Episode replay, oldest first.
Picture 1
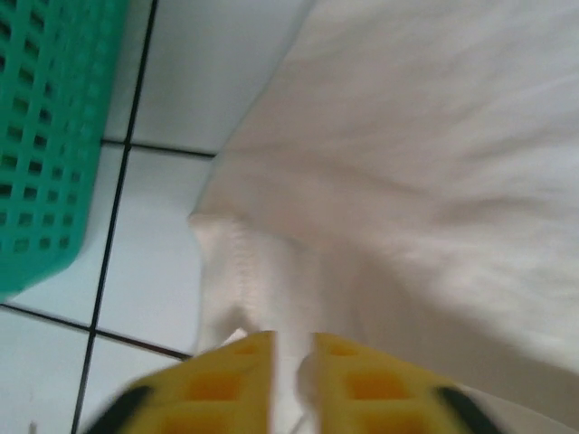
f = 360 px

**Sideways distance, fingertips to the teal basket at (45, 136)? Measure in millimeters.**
left 103 mm

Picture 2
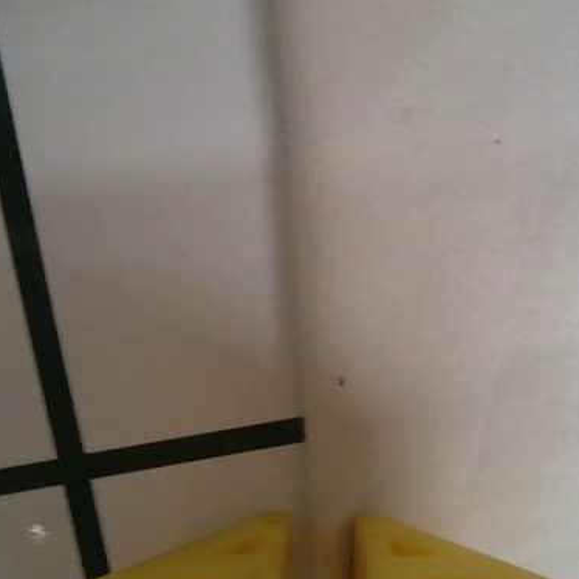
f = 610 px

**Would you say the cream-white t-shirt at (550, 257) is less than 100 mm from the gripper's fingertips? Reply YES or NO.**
YES

